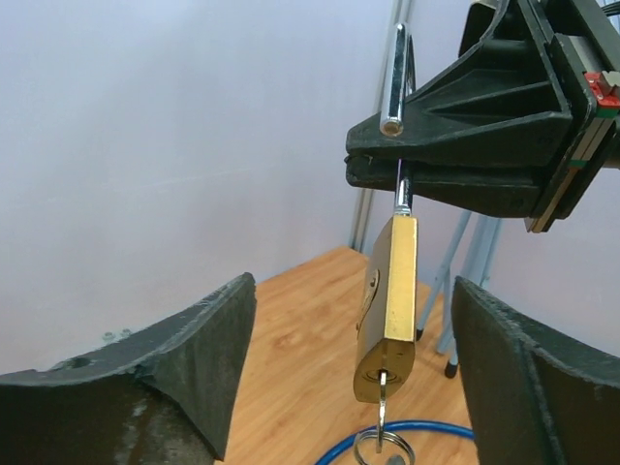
[INFO] lateral gap to the brass padlock (centimeters; positive means right): +1
[INFO] depth to the brass padlock (centimeters): 12
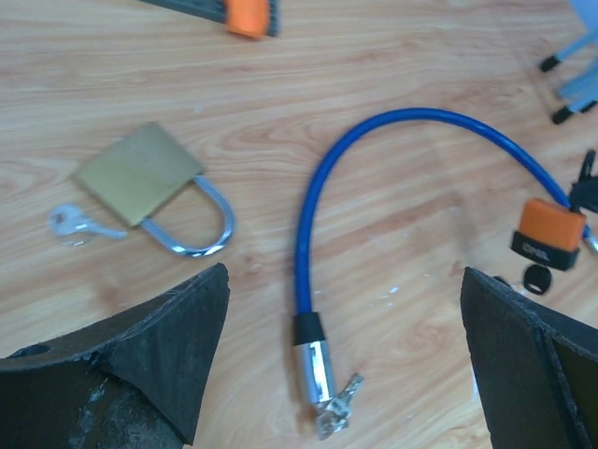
[INFO] lateral gap to the brass padlock (centimeters; use signs: + is right): -14
[INFO] depth to the brass padlock (centimeters): 28
